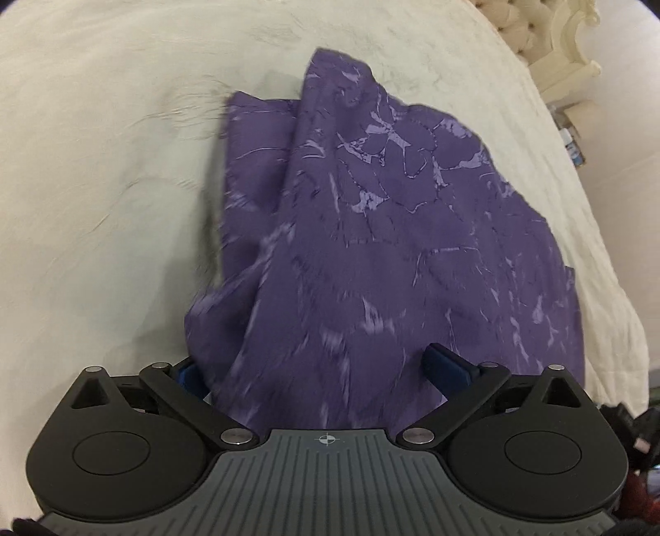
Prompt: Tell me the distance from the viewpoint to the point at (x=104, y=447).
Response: Approx. 4.6 cm.

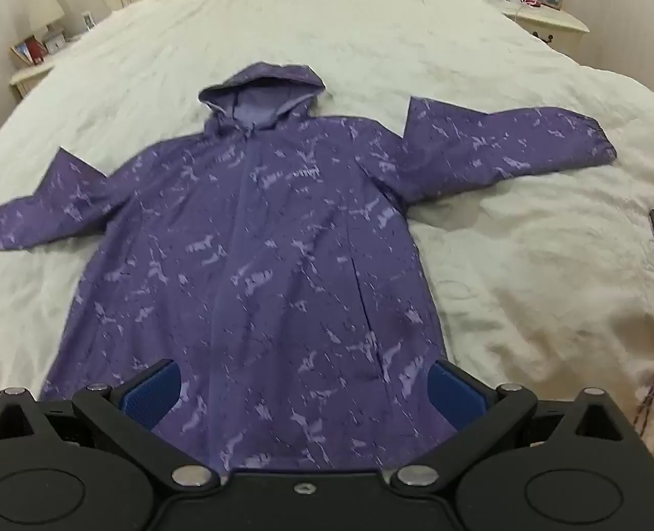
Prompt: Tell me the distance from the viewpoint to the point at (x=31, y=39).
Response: Approx. 126.9 cm.

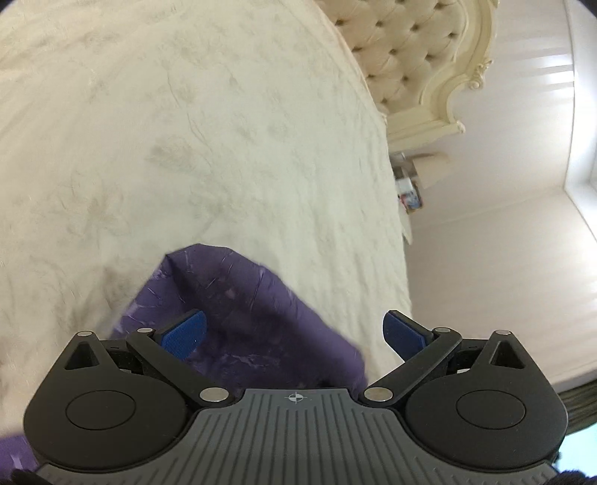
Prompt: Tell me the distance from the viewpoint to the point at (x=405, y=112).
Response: Approx. 105.1 cm.

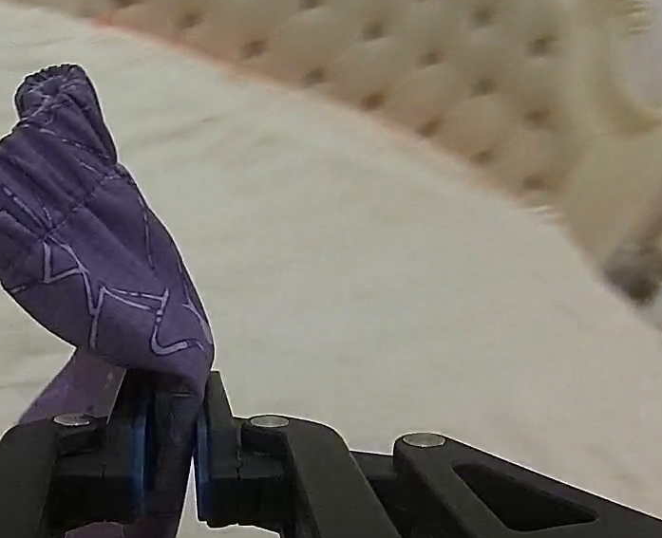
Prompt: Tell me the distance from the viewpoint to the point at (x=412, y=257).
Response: Approx. 109.1 cm.

